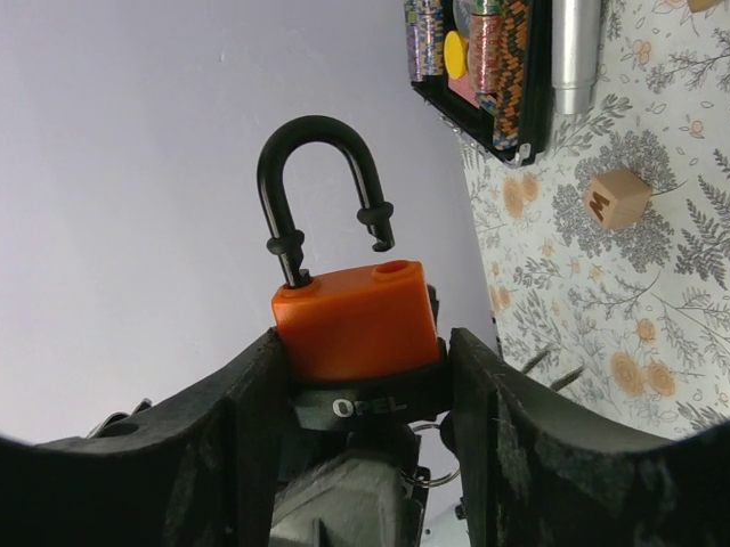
larger camera distance point (x=262, y=182) or point (x=707, y=98)	Point (x=707, y=98).
point (x=184, y=213) depth	68.6 centimeters.
depth at point (x=193, y=356)	69.6 centimeters.
point (x=365, y=147) depth from viewpoint	13.1 centimeters.
distance from camera to point (x=683, y=112)	30.2 centimeters.
point (x=219, y=364)–point (x=707, y=98) distance	62.9 centimeters.
